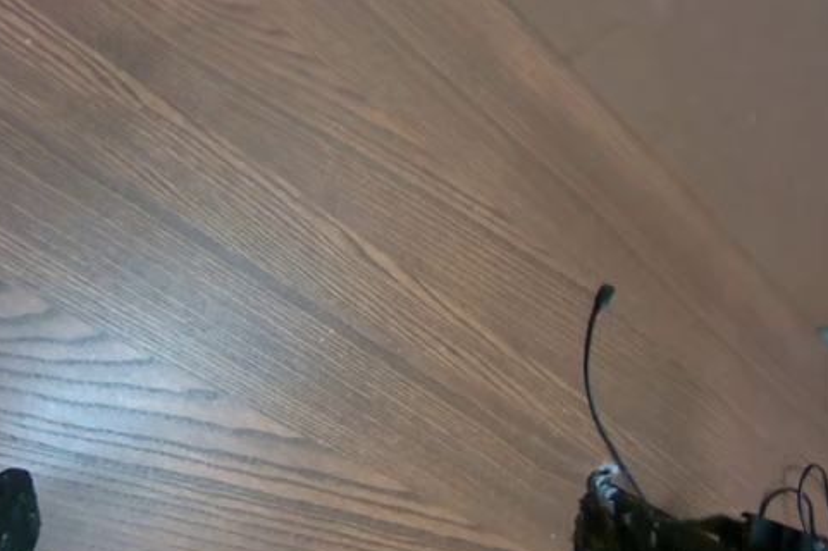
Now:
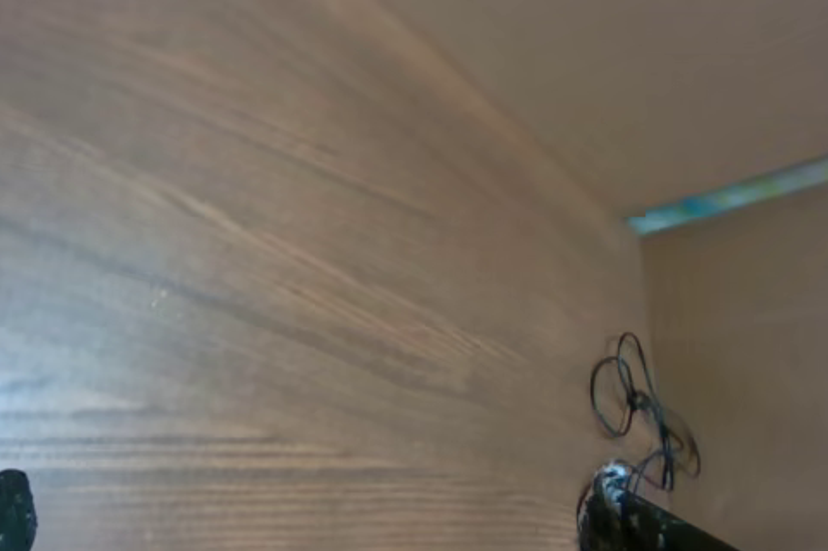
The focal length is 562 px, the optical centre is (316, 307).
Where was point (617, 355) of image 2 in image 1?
[798, 488]
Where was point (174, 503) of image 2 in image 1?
[308, 538]
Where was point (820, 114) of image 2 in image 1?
out of view
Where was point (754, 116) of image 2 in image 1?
out of view
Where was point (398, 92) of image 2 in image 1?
[580, 165]
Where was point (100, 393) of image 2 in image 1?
[261, 415]
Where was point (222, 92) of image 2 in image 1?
[412, 148]
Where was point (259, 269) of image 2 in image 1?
[420, 322]
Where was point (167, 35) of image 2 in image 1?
[370, 91]
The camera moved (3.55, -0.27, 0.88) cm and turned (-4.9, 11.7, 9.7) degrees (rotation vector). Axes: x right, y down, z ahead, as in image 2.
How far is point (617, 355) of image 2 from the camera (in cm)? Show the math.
Match in image 1: (798, 488)
Lens distortion: small
Without the rotation = (798, 488) rotated by (4.9, -11.7, -9.7) degrees = (636, 354)
Shift in x = 636 - 617 = 19 px
Pixels from centre = 636 - 316 = 320 px
Depth = (focal length * move right - pixels from centre * move ahead) / shift = (562 * 3.55 - 320 * 0.88) / 19 = (1995.1 - 281.6) / 19 = 1713.5 / 19 = 90.2 cm
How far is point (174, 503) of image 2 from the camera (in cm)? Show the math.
Match in image 1: (308, 538)
Lens distortion: small
Without the rotation = (308, 538) rotated by (4.9, -11.7, -9.7) degrees = (229, 495)
Shift in x = 229 - 174 = 55 px
Pixels from centre = 229 - 316 = -87 px
Depth = (focal length * move right - pixels from centre * move ahead) / shift = (562 * 3.55 - (-87) * 0.88) / 55 = (1995.1 - (-76.56)) / 55 = 2071.66 / 55 = 37.7 cm
